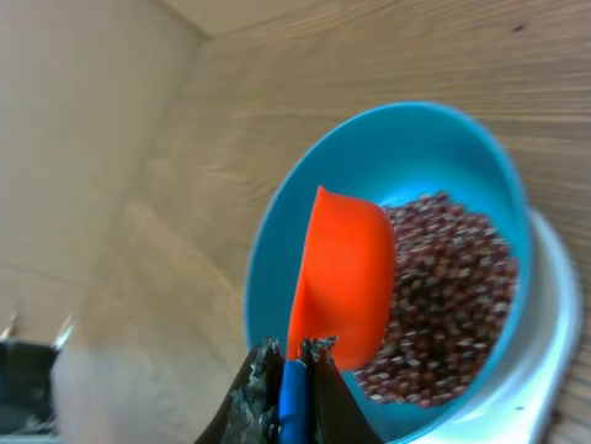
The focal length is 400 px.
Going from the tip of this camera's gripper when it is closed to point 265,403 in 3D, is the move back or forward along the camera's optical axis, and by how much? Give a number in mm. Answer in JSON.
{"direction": "back", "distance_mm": 30}

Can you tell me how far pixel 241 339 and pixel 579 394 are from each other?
0.959ft

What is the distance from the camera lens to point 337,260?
0.394 feet

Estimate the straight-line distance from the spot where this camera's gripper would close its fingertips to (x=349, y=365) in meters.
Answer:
0.040

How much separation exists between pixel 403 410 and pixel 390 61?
1.025 feet

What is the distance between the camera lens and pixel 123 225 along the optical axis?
84.7 cm

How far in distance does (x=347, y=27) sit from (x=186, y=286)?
1.250ft

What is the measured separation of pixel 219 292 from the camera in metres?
0.470

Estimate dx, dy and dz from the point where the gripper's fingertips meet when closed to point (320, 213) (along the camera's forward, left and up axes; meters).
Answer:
(0.034, -0.007, 0.037)

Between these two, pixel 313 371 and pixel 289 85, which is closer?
pixel 313 371

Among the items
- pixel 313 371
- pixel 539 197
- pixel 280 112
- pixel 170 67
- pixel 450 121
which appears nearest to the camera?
pixel 313 371

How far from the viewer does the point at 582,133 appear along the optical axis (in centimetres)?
23.0

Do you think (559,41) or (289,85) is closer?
(559,41)

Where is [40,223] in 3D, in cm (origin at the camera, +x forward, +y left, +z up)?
(82.7, 52.6, -0.4)

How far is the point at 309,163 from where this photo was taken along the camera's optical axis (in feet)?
0.818

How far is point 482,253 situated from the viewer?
0.665 feet

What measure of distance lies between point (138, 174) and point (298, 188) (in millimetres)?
733

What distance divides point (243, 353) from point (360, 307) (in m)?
0.307

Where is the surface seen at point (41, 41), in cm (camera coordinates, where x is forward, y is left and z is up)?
(72.6, 46.2, 32.8)

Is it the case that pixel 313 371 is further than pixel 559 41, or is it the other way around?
pixel 559 41

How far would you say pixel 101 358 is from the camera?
2.250 feet

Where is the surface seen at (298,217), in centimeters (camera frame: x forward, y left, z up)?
(26.5, -0.2, 0.3)

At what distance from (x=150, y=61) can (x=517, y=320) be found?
878 mm

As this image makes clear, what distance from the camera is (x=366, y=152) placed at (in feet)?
0.789

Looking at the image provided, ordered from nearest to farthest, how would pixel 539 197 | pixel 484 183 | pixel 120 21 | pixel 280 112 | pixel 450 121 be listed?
1. pixel 450 121
2. pixel 484 183
3. pixel 539 197
4. pixel 280 112
5. pixel 120 21

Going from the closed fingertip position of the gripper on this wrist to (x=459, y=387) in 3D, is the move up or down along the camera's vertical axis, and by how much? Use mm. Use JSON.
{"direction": "down", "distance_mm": 43}

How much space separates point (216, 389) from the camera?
412 millimetres
